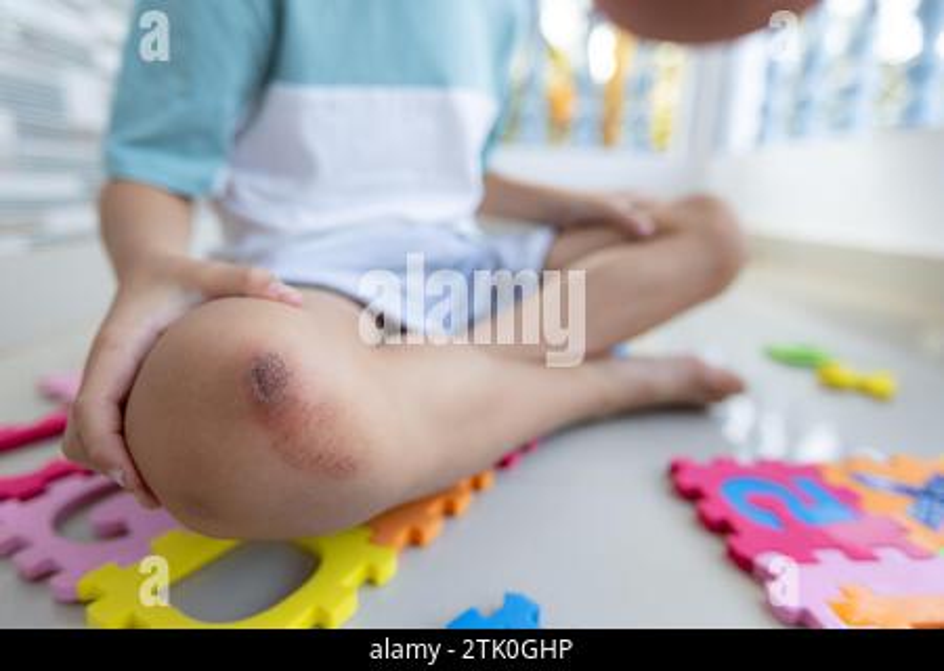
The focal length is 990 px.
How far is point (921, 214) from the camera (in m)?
1.06
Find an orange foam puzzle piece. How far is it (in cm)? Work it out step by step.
Pixel: (426, 514)
Opposite edges: (372, 542), (494, 479)
Span in the image = √((494 - 372)² + (542 - 479)²) = 137 px
Physical span ≈ 7.2 cm
Depth = focal length × physical span / span in the image = 990 × 7.2 / 137 = 52.0 cm
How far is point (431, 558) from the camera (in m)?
0.50
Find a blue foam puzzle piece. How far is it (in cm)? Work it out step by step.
Pixel: (504, 615)
Opposite edges: (447, 625), (540, 611)
Span in the image = √((540 - 447)² + (625 - 611)²) = 94 px
Physical span ≈ 4.2 cm
Depth = focal length × physical span / span in the image = 990 × 4.2 / 94 = 44.2 cm
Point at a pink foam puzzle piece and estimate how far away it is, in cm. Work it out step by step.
Pixel: (783, 512)
Opposite edges: (674, 483), (926, 552)
Span in the image = √((926 - 674)² + (552 - 483)²) = 261 px
Physical span ≈ 14.1 cm
Depth = focal length × physical span / span in the image = 990 × 14.1 / 261 = 53.5 cm
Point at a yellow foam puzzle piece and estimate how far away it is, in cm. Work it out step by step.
Pixel: (200, 552)
Opposite edges: (78, 594), (393, 573)
Span in the image = √((393 - 78)² + (594 - 573)²) = 316 px
Physical span ≈ 14.7 cm
Depth = focal length × physical span / span in the image = 990 × 14.7 / 316 = 46.1 cm
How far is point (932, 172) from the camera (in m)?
1.03
